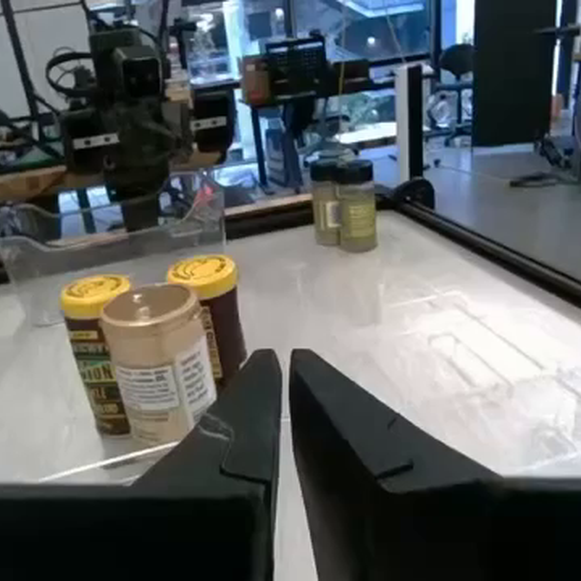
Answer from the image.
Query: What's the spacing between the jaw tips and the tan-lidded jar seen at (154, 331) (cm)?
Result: 18.8 centimeters
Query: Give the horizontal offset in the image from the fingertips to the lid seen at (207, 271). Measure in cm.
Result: left 3.6 centimeters
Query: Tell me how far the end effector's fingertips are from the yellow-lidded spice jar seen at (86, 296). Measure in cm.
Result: 25.9 centimeters
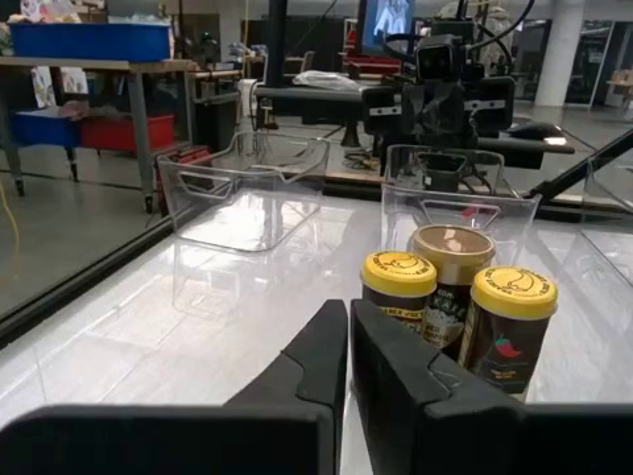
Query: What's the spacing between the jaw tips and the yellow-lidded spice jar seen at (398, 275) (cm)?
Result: 16.2 centimeters
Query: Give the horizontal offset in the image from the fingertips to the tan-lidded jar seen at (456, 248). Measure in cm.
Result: right 9.4 centimeters
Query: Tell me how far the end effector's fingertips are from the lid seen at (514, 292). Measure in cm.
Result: 17.9 centimeters
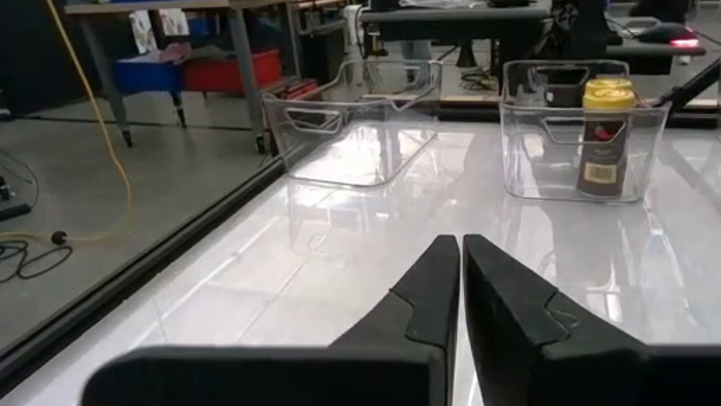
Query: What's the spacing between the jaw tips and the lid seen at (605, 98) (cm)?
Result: 39.8 centimeters
